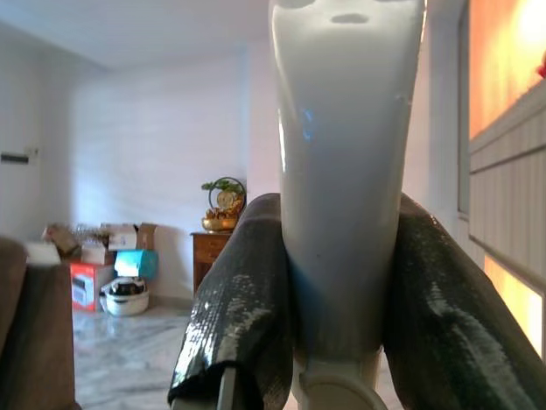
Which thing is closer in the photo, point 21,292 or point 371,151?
point 371,151

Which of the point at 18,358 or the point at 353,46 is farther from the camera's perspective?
the point at 18,358

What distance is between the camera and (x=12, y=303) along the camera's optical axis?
32.73 inches

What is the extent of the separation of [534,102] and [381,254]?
130.5cm

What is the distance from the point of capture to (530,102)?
1095 mm

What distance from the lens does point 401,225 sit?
0.067 metres

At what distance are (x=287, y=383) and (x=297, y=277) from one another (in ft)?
0.058

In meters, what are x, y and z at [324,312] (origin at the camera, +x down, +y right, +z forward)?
(0.020, 0.009, 0.066)

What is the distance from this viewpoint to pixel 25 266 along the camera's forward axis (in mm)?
875

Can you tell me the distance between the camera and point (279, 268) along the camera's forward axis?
6.2 cm

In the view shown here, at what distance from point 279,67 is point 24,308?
102.6cm

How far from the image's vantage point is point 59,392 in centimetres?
89.8

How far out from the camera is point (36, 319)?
86.1 cm

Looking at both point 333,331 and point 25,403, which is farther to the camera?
point 25,403

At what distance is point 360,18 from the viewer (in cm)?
5.8

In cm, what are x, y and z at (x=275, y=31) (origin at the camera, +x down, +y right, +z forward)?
(-3.0, 0.0, 6.2)

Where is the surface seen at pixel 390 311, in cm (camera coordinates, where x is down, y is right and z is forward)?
(1.9, 2.1, 6.4)

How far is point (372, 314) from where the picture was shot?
0.218 feet

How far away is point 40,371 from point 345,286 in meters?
1.051
